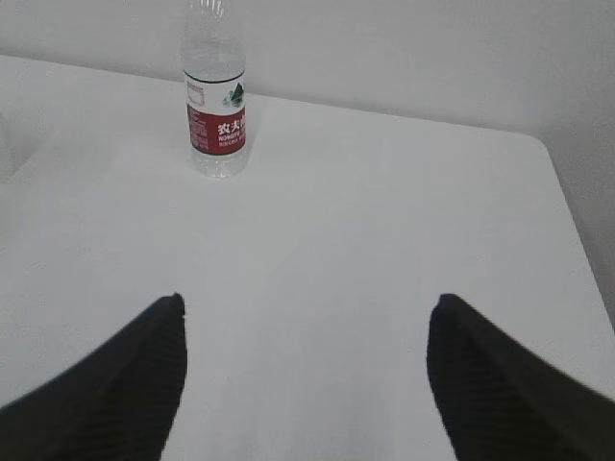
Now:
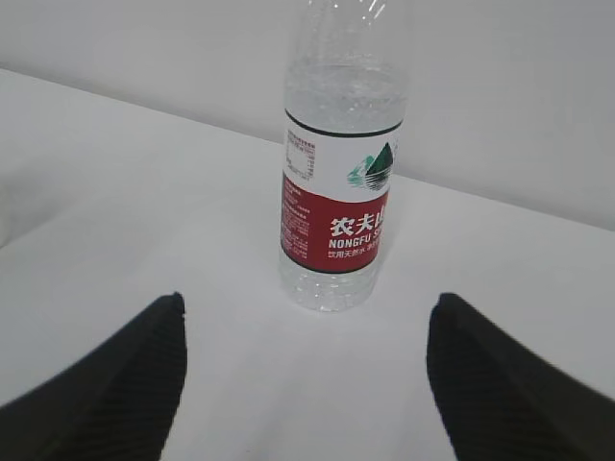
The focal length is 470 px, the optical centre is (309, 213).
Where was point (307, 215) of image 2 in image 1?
[205, 125]
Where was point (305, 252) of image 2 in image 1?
[206, 145]
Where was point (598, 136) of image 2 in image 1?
[363, 55]
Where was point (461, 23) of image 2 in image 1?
out of view
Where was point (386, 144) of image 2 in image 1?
[238, 83]
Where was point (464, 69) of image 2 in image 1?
[282, 19]
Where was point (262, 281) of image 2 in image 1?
[183, 167]
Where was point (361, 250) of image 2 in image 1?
[236, 140]
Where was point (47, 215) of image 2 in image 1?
[27, 149]
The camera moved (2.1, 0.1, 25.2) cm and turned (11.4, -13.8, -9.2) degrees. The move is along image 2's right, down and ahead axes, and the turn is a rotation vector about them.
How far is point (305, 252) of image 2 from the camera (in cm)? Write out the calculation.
Match in image 1: (206, 145)
Lens distortion: small
Corrected for the turn = (206, 145) rotated by (-11.4, 13.8, 9.2) degrees = (326, 233)
Shift in x = 326 - 305 = 21 px
Pixels from centre = 326 - 309 = 17 px
Depth = (focal length * move right - pixels from centre * move ahead) / shift = (470 * 2.1 - 17 * 25.2) / 21 = (987 - 428.4) / 21 = 558.6 / 21 = 26.6 cm
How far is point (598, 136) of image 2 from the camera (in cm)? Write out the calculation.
Match in image 1: (363, 55)
Lens distortion: small
Corrected for the turn = (363, 55) rotated by (-11.4, 13.8, 9.2) degrees = (496, 167)
Shift in x = 496 - 598 = -102 px
Pixels from centre = 496 - 309 = 187 px
Depth = (focal length * move right - pixels from centre * move ahead) / shift = (470 * 2.1 - 187 * 25.2) / (-102) = (987 - 4712.4) / (-102) = -3725.4 / (-102) = 36.5 cm
